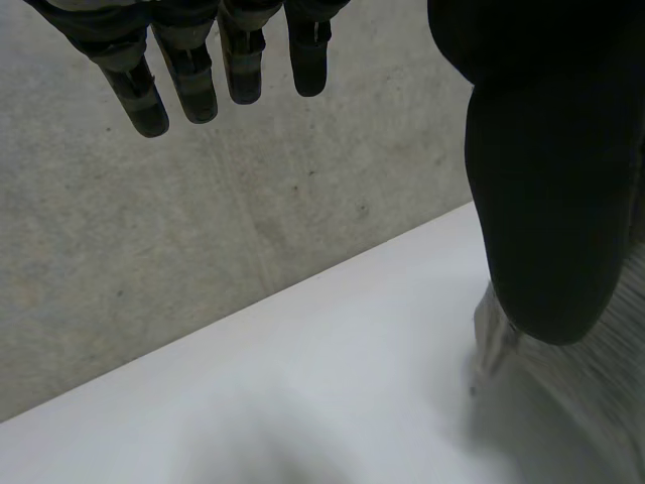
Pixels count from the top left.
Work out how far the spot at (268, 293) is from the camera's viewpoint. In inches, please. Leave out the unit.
26.2
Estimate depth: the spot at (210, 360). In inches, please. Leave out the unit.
19.8
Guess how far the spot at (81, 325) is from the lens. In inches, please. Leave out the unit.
21.6
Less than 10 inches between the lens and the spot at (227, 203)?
no
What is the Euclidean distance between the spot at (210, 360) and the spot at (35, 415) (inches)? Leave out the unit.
9.4
